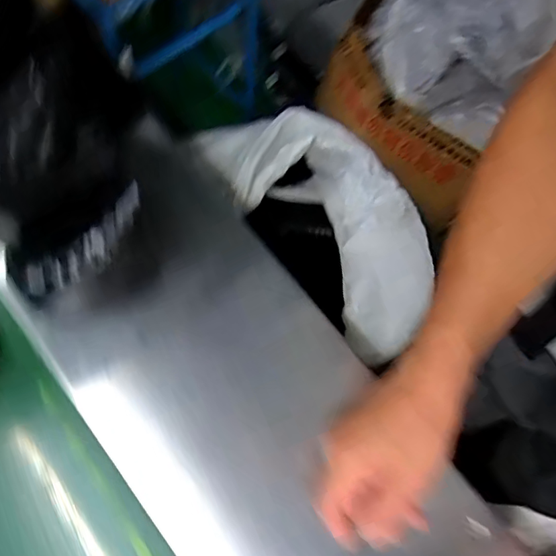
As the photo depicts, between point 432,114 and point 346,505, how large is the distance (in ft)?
2.69

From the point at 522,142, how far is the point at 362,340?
0.53 m

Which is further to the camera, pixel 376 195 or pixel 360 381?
pixel 376 195

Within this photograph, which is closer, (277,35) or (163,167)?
(163,167)

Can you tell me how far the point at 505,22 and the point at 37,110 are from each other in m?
0.85

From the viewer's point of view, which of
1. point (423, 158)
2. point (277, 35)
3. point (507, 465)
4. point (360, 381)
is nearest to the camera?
point (360, 381)

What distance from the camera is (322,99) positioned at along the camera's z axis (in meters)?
1.14

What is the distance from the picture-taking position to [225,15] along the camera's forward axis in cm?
95.7

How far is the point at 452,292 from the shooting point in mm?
388

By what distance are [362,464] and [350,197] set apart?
2.493ft

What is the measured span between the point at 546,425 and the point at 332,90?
0.78 metres

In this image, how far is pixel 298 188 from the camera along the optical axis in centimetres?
114.7

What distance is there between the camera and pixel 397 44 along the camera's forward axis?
0.99m

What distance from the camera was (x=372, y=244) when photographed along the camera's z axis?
37.01 inches

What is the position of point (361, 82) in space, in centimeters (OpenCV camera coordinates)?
(14.3, -36.0, 103.4)

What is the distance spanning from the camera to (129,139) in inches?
20.09

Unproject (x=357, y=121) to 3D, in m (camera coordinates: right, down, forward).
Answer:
(0.148, -0.308, 1.101)

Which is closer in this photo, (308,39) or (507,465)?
(507,465)

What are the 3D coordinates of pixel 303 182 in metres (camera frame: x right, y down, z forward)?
(0.044, -0.203, 1.148)

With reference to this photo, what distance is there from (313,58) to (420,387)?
1.16m

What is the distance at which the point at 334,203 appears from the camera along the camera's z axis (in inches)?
42.47

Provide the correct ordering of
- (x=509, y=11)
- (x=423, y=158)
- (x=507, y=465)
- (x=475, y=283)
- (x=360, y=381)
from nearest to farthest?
(x=475, y=283)
(x=360, y=381)
(x=507, y=465)
(x=509, y=11)
(x=423, y=158)

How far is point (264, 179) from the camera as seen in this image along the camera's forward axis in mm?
1017
